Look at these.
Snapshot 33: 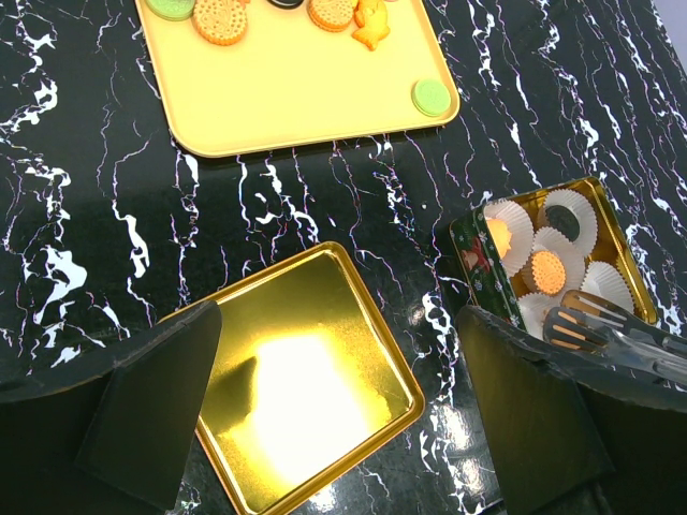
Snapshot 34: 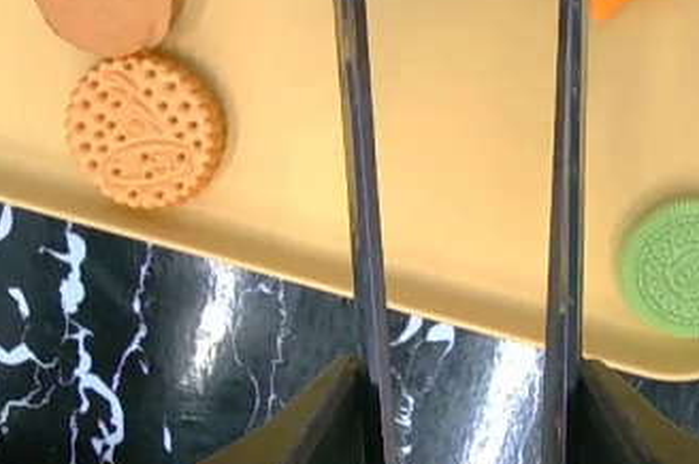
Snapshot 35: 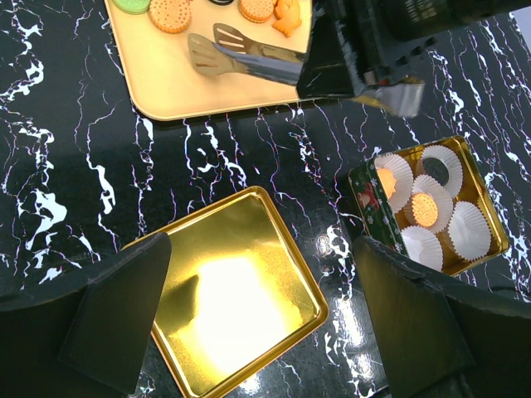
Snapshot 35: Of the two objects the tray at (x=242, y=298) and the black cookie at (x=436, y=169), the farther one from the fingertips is the black cookie.
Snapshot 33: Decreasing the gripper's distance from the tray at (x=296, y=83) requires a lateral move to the left.
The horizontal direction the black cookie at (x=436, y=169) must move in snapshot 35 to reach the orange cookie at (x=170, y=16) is left.
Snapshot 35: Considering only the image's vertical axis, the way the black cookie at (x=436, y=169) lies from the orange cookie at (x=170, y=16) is down.
